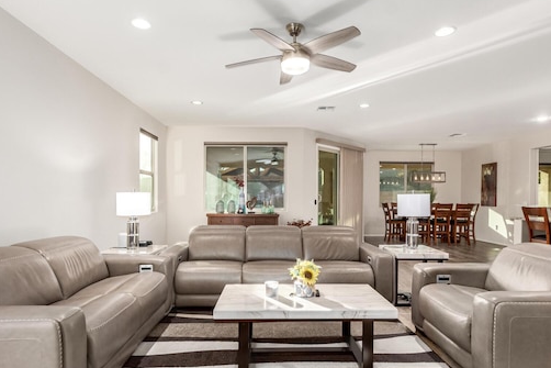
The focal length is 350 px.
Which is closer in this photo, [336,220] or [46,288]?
[46,288]

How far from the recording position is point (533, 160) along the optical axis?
7.58m

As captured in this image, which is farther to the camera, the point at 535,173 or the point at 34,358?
the point at 535,173

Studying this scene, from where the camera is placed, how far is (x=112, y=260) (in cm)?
322

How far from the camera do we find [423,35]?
10.2ft

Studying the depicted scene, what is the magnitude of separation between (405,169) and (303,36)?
8.22 meters

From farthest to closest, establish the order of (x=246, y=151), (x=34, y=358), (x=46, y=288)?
(x=246, y=151), (x=46, y=288), (x=34, y=358)

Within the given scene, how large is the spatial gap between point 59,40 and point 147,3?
3.74ft

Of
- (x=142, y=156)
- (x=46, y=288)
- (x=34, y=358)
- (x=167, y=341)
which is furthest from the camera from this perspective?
(x=142, y=156)

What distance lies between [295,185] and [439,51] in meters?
3.78

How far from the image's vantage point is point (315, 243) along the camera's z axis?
4.05 meters

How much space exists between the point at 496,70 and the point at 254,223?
4.14 metres

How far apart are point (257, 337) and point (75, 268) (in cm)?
150

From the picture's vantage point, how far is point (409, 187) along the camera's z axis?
10.5 m

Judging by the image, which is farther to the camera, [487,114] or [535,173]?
[535,173]

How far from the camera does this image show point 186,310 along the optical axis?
11.4ft

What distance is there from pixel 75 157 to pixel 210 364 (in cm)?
250

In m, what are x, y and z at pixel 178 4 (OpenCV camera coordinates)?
(-0.69, -1.26, 2.58)

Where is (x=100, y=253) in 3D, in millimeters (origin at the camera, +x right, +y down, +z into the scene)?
(-1656, 657, 3323)

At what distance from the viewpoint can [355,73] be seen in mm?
4023

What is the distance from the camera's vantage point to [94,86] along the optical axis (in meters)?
4.02

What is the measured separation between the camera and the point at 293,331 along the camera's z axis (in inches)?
114

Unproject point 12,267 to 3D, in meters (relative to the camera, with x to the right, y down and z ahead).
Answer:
(-1.56, 0.50, 2.08)
